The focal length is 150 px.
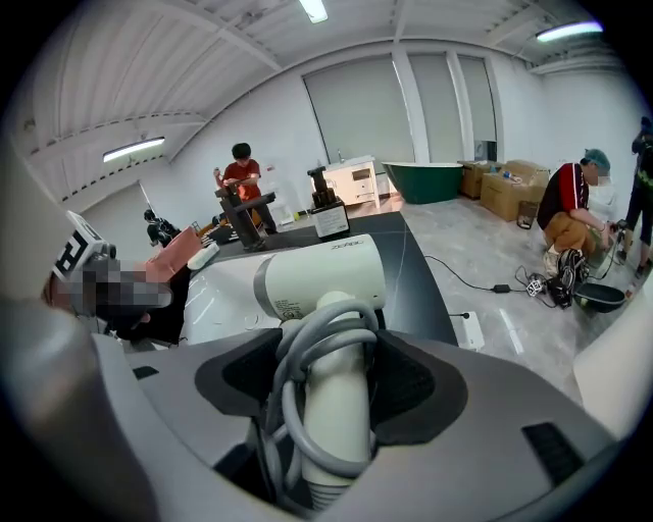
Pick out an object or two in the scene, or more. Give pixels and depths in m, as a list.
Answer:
- dryer (320, 281): 0.109 m

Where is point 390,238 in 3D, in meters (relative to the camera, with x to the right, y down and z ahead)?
(0.113, -0.032, 0.274)

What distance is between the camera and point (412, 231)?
5.255 feet

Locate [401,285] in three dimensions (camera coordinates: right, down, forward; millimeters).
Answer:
(93, 39, 186)

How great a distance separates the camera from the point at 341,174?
7.187 feet

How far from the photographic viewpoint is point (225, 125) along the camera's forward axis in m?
2.270

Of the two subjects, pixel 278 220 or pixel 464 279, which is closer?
pixel 464 279

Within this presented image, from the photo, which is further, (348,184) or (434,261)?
(348,184)

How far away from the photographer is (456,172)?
1.699 metres

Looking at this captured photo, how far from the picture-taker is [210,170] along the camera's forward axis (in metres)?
2.882

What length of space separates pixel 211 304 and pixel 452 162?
359.8 cm

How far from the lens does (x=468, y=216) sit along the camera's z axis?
4.905 feet

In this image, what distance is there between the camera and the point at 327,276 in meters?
0.109

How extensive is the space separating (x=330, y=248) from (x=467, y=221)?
2.123 metres

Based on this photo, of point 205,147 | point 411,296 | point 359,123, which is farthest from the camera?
point 205,147

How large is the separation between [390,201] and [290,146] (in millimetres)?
2046

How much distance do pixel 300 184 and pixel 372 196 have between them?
142.2cm

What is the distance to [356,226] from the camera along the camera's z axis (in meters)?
0.333
